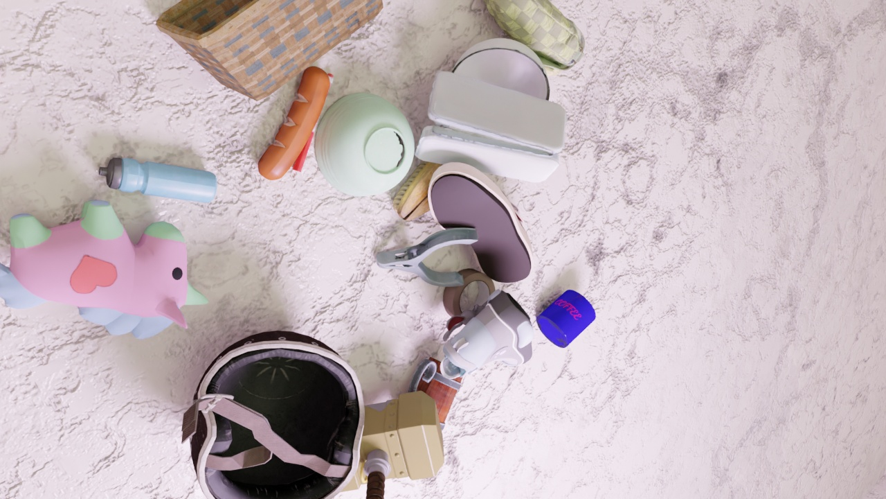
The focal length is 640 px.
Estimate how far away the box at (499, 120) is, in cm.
94.3
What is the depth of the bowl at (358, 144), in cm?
90.6
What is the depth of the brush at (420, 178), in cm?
100.1
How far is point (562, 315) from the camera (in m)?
1.21
